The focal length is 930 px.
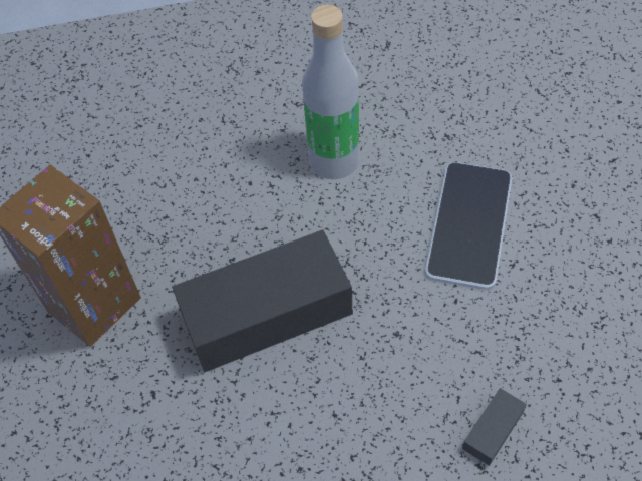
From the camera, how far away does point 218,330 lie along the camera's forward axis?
918 millimetres

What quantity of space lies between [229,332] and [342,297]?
0.12m

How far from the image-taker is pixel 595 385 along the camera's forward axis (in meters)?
0.94

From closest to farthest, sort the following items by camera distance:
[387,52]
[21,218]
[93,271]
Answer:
[21,218], [93,271], [387,52]

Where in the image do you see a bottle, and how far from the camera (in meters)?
(331,99), 0.965 meters

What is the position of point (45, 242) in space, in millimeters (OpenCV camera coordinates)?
(-245, 1, 831)

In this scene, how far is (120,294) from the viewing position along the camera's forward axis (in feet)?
3.19

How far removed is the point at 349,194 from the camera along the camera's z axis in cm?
107.2

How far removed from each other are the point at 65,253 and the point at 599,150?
620mm

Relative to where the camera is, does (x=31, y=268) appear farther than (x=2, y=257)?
No

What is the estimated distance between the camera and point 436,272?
1.00 m

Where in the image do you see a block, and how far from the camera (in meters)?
(494, 426), 0.895 meters

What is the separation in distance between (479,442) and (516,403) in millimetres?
55

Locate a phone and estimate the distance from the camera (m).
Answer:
(469, 225), 1.033 m

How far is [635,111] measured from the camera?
3.672 feet

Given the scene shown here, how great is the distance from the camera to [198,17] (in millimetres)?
1233

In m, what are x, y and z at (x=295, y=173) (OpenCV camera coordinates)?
(-0.030, -0.078, 1.091)

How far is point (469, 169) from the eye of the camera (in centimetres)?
107.4

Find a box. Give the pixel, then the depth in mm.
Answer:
[67, 254], 858 mm

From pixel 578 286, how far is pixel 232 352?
37.5cm

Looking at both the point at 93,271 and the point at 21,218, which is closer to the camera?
the point at 21,218
